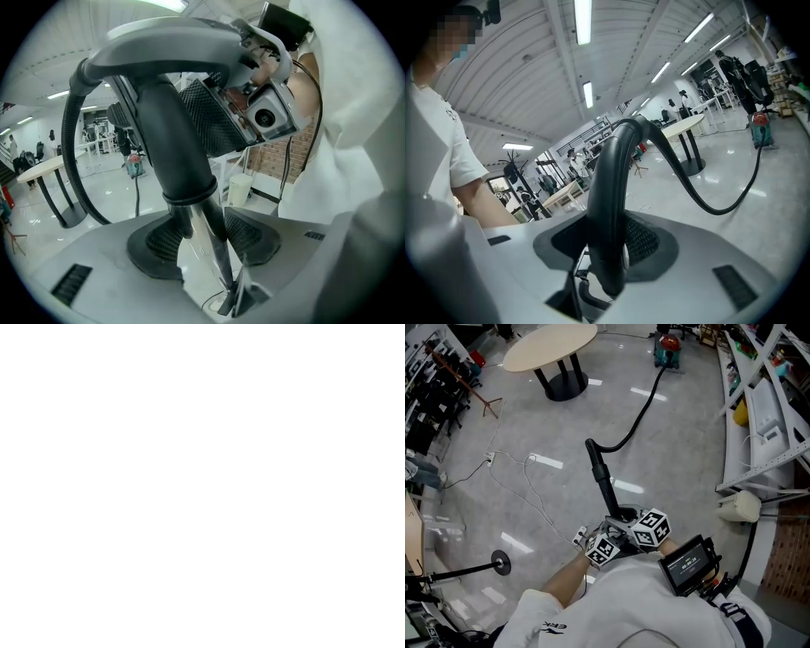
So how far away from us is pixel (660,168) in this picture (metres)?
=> 2.05 meters
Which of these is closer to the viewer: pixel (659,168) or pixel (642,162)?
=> pixel (659,168)
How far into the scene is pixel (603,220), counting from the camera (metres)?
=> 0.09 meters
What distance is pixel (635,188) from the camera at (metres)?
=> 1.98 meters
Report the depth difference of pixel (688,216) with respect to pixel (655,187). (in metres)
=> -0.83 meters
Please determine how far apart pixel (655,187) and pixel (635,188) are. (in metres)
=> 0.48 meters
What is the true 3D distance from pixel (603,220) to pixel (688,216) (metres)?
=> 1.22 meters
